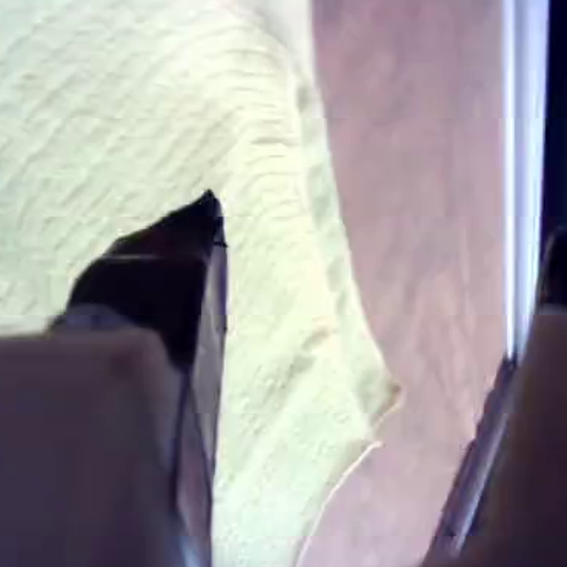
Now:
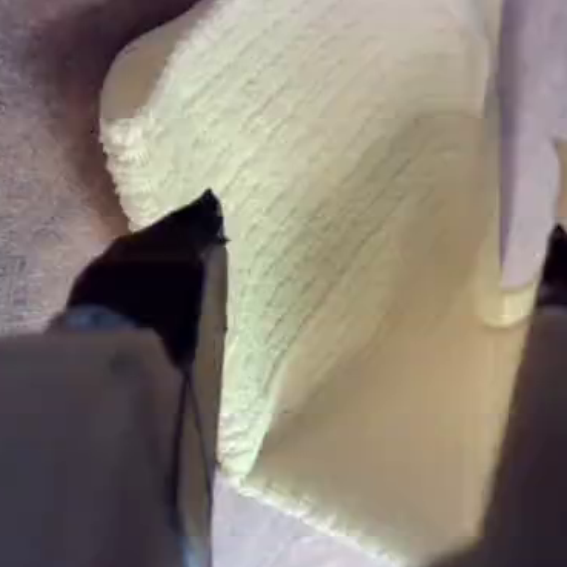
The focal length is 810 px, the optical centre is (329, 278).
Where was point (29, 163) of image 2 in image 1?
out of view
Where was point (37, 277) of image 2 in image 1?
out of view
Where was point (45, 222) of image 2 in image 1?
out of view
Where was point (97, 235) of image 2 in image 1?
out of view
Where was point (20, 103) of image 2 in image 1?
out of view
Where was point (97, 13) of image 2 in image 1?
out of view
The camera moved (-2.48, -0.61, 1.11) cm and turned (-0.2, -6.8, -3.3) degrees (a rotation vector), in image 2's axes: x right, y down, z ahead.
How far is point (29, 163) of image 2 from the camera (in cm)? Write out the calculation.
Same point in image 1: out of view, so can't triangulate
Estimated depth ≈ 13.4 cm
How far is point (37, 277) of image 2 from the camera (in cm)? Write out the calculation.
Same point in image 1: out of view, so can't triangulate
Estimated depth ≈ 14.1 cm
